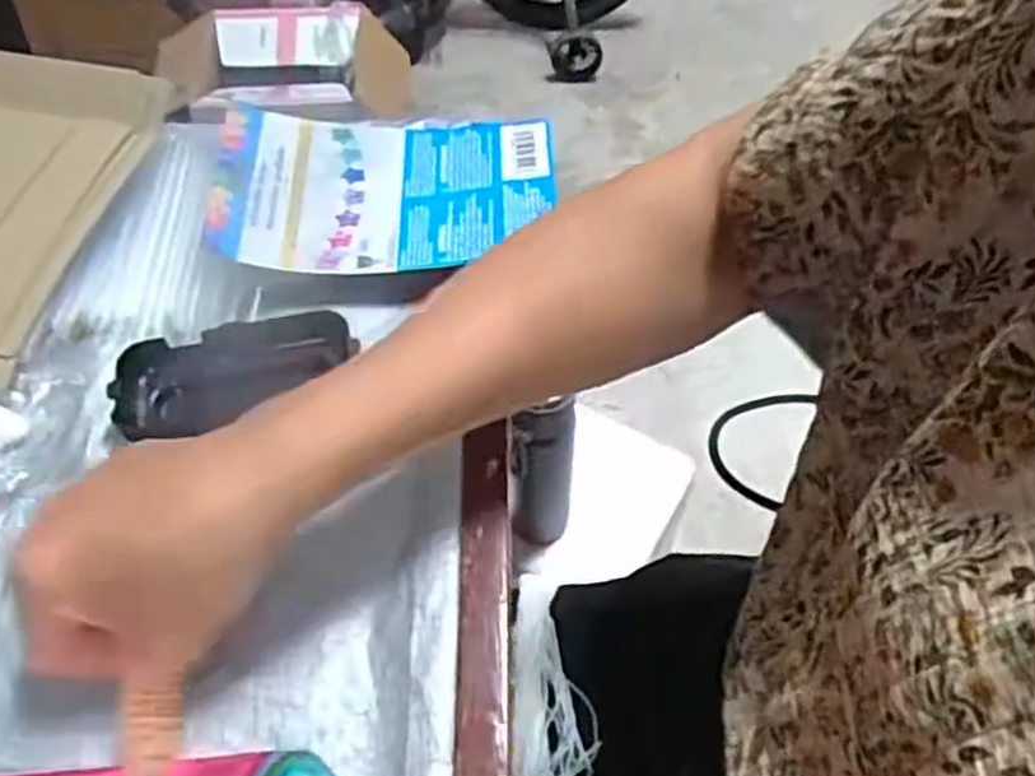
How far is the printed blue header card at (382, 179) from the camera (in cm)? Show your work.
Endpoints: (210, 186), (558, 200)
Physical span ≈ 18.7 cm
Apparent span = sqrt((558 - 210)^2 + (200 - 186)^2) = 348 px
Focal length ≈ 910 px
Distance from the camera = focal length * physical span / apparent span = 910 * 18.7 / 348 = 48.9 cm
